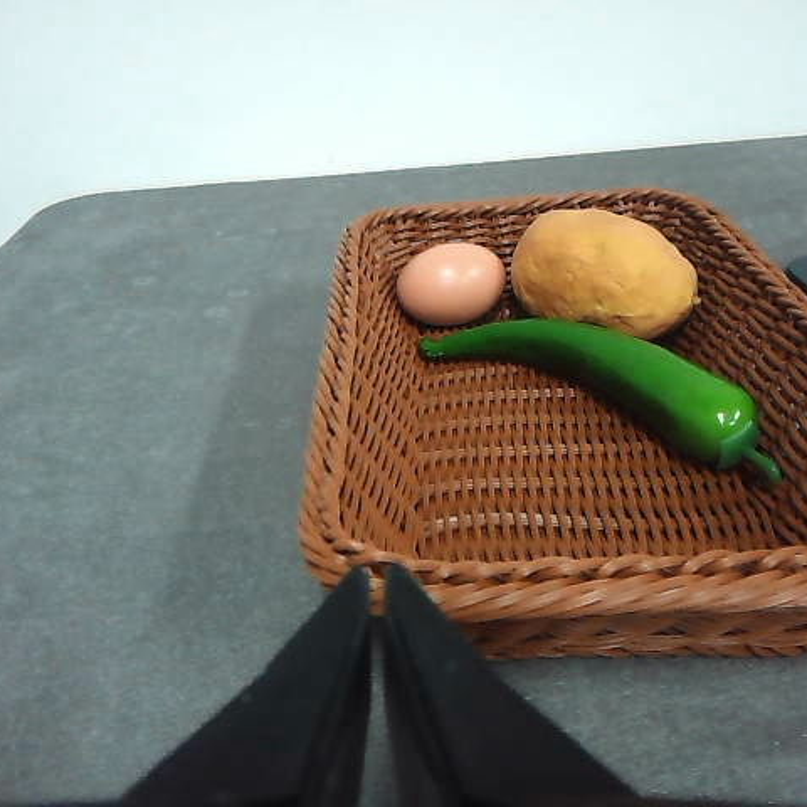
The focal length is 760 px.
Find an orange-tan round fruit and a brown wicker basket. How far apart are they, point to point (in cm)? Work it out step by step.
Orange-tan round fruit: at (602, 268), depth ~ 35.7 cm
Brown wicker basket: at (553, 528), depth ~ 28.4 cm
Gap in the image plane ~ 11.7 cm
Depth gap = 35.7 - 28.4 = 7.3 cm
Total distance = sqrt(gap in the image plane**2 + depth gap**2) = sqrt(11.7**2 + 7.3**2) = 13.8 cm
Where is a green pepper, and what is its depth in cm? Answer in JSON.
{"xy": [703, 412], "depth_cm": 29.2}
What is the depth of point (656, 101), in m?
0.67
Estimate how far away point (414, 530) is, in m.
0.28
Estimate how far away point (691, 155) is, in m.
0.67
